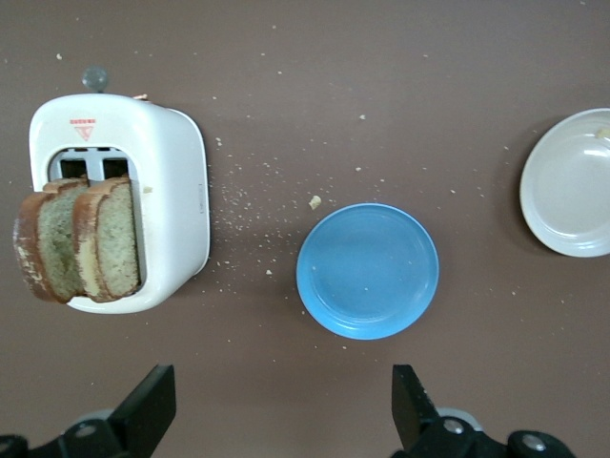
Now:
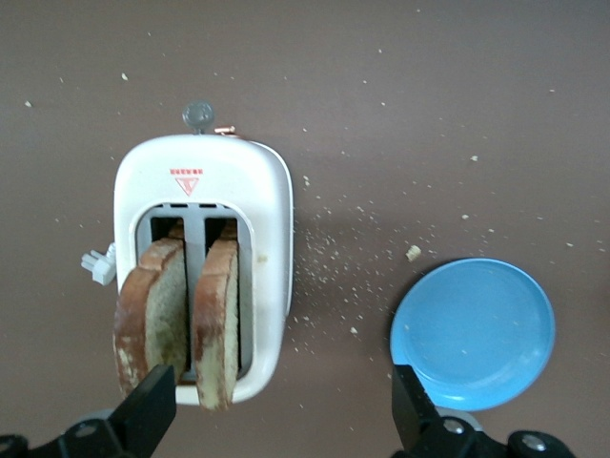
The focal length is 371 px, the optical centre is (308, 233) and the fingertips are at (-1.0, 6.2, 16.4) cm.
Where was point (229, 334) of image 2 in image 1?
[120, 248]
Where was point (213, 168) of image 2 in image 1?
[104, 118]
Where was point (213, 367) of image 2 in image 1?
[89, 259]
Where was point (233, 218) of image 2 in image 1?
[124, 159]
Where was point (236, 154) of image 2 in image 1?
[122, 106]
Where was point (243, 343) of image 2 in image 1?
[141, 262]
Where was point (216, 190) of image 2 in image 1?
[107, 135]
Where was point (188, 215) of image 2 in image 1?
[89, 157]
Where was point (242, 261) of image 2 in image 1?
[134, 194]
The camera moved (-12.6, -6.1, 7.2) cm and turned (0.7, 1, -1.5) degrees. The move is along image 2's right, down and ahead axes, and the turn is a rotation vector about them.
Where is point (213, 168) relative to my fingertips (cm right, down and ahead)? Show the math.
In image 1: (104, 118)
Lens distortion: small
With the camera's turn undone = (104, 118) rotated by (-0.7, -1, 1.5) degrees = (99, 116)
Disparity in x = 99 - 213 = -114 px
Pixels from centre = 99 - 308 = -209 px
Depth = (focal length × move right - pixels from centre × move ahead) / disparity = (371 × (-12.6) - (-209) × 7.2) / (-114) = (-4674.6 - (-1504.8)) / (-114) = -3169.8 / (-114) = 27.8 cm
Right of the camera = (x - centre x) × depth / focal length = (213 - 308) × 27.8 / 371 = -7.1 cm
Down from the camera = (y - centre y) × depth / focal length = (168 - 233) × 27.8 / 371 = -4.9 cm
From the fingertips = (right, down, depth) - fingertips = (-7.1, -4.9, 27.8) - (-1.0, 6.2, 16.4) = (-6.1, -11.1, 11.4) cm
Between the fingers? no
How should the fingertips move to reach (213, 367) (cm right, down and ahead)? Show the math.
In image 1: (89, 259)
Lens distortion: small
With the camera's turn undone = (89, 259) rotated by (-0.7, -1, 1.5) degrees = (79, 258)
Disparity in x = 79 - 213 = -134 px
Pixels from centre = 79 - 308 = -229 px
Depth = (focal length × move right - pixels from centre × move ahead) / disparity = (371 × (-12.6) - (-229) × 7.2) / (-134) = (-4674.6 - (-1648.8)) / (-134) = -3025.8 / (-134) = 22.6 cm
Right of the camera = (x - centre x) × depth / focal length = (213 - 308) × 22.6 / 371 = -5.8 cm
Down from the camera = (y - centre y) × depth / focal length = (367 - 233) × 22.6 / 371 = 8.2 cm
From the fingertips = (right, down, depth) - fingertips = (-5.8, 8.2, 22.6) - (-1.0, 6.2, 16.4) = (-4.8, 2.0, 6.2) cm
Between the fingers? no
